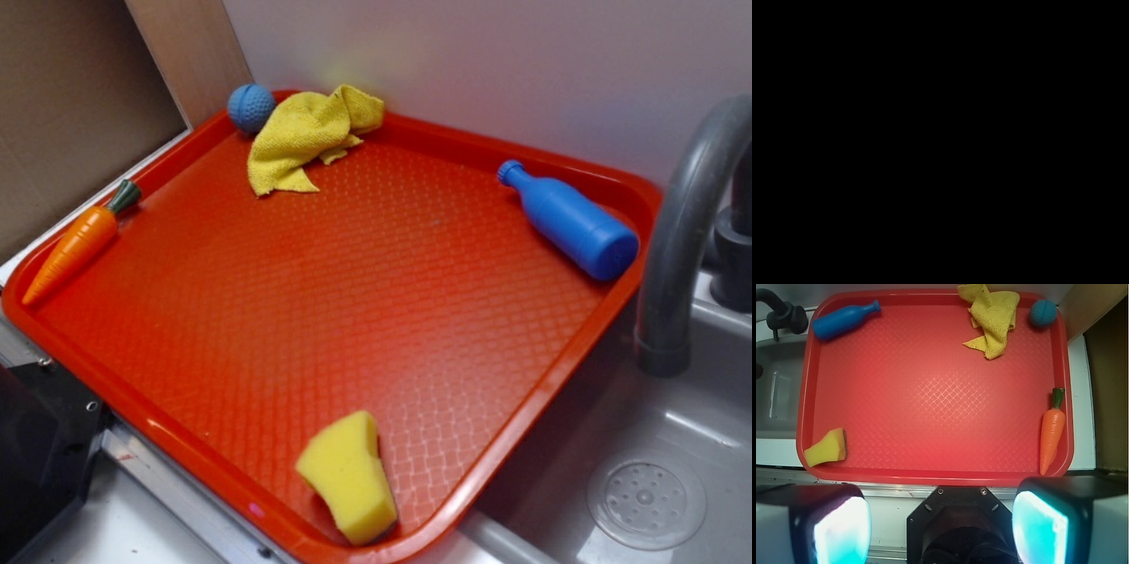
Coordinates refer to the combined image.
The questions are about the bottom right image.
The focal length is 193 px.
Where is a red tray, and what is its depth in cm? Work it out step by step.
Position in the image: (931, 476)
Edges: (802, 382), (1070, 391)
Size in the image = sqrt((1070 - 802)^2 + (391 - 382)^2) = 268 px
True size ≈ 40.5 cm
Distance = focal length * true size / size in the image = 193 * 40.5 / 268 = 29.2 cm
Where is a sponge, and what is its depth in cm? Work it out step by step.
Position in the image: (827, 448)
Edges: (803, 451), (844, 443)
Size in the image = sqrt((844 - 803)^2 + (451 - 443)^2) = 42 px
True size ≈ 6.4 cm
Distance = focal length * true size / size in the image = 193 * 6.4 / 42 = 29.4 cm
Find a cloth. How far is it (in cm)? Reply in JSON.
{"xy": [992, 319], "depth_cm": 27.2}
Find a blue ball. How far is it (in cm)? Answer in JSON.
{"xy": [1043, 312], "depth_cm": 26.7}
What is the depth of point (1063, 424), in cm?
26.4
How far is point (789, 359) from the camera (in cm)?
31.5
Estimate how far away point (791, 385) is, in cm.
31.1
